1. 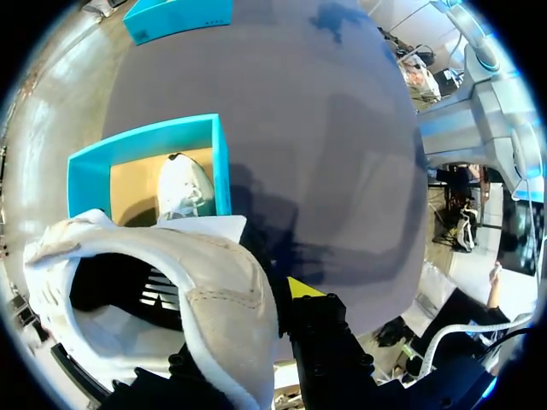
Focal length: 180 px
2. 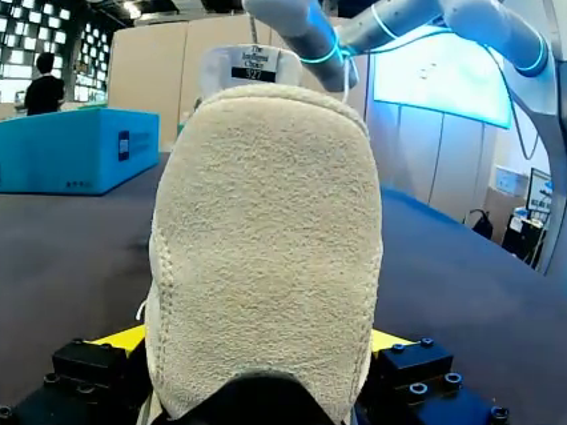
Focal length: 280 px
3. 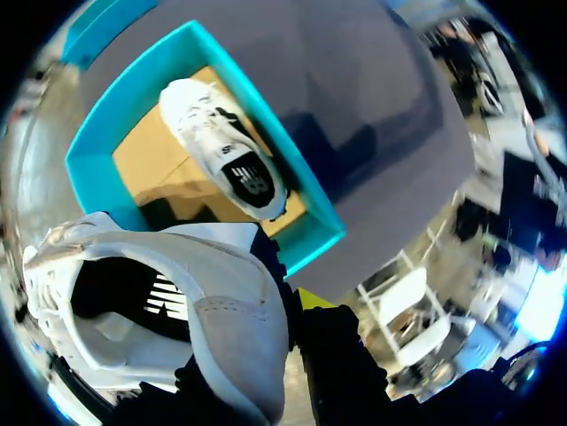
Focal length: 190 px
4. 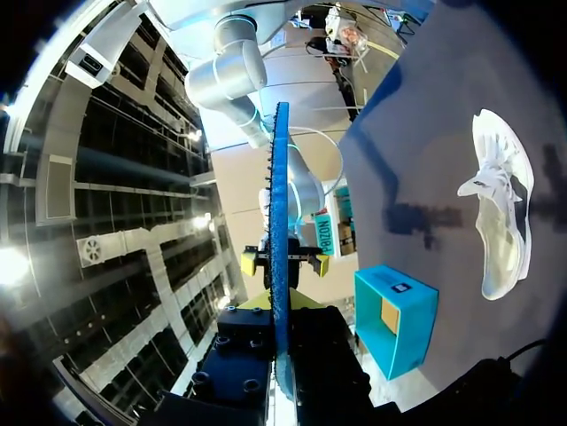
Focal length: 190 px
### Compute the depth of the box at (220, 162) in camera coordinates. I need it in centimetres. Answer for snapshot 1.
22.1

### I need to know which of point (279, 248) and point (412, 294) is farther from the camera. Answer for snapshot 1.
point (412, 294)

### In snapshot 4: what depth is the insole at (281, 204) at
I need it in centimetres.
7.9

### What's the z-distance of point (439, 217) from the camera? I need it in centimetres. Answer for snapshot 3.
132.8

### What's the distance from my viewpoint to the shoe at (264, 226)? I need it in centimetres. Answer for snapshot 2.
7.2

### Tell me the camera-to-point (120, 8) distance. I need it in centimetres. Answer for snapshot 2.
420.3

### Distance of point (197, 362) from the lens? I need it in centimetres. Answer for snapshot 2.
6.7

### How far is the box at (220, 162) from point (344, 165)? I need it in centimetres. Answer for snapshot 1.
28.7

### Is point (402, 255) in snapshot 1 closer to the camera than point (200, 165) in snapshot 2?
no

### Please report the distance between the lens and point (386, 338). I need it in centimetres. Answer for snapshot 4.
55.7

